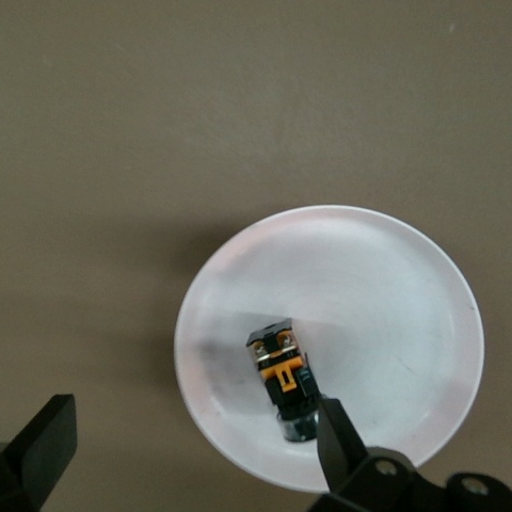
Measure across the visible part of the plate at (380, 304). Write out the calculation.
Real span ≈ 18.5 cm
Edge pixels: (179, 385), (476, 305)
Apparent span = sqrt((476 - 179)^2 + (385 - 305)^2) = 308 px
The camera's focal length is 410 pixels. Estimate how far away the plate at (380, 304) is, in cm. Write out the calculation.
Distance from the camera = focal length * real span / apparent span = 410 * 18.5 / 308 = 24.6 cm
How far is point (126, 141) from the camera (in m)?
0.262
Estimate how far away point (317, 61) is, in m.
0.243
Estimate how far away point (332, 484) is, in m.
0.125
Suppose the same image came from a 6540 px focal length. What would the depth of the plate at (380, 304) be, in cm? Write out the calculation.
Distance from the camera = focal length * real span / apparent span = 6540 * 18.5 / 308 = 392.8 cm
